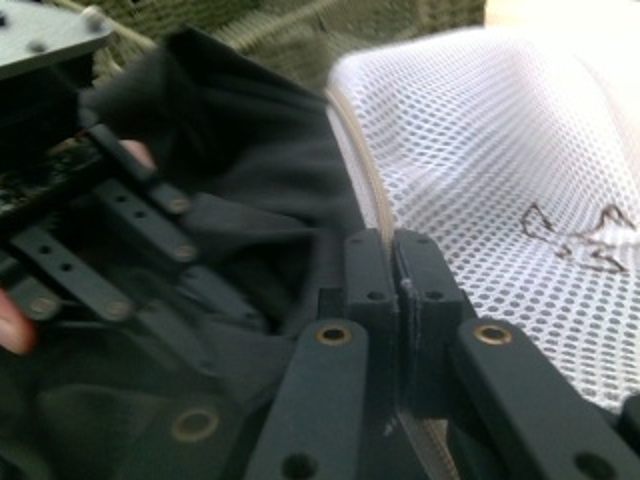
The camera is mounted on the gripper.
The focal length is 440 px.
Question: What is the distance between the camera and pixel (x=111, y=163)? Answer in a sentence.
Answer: Looking through the camera, pixel (x=111, y=163) is about 175 mm away.

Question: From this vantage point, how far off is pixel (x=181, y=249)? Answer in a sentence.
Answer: From where the picture was taken, pixel (x=181, y=249) is about 165 mm away.

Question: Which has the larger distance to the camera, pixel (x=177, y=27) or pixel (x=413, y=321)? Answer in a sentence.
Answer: Seen from the camera, of pixel (x=177, y=27) and pixel (x=413, y=321) the further one is pixel (x=177, y=27).

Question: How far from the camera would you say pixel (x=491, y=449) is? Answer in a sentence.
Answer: The range from the camera to pixel (x=491, y=449) is 59 mm.

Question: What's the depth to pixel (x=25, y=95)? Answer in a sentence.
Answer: The camera sees pixel (x=25, y=95) at a depth of 136 mm.

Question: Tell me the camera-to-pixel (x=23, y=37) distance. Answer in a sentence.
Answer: The depth of pixel (x=23, y=37) is 125 mm.

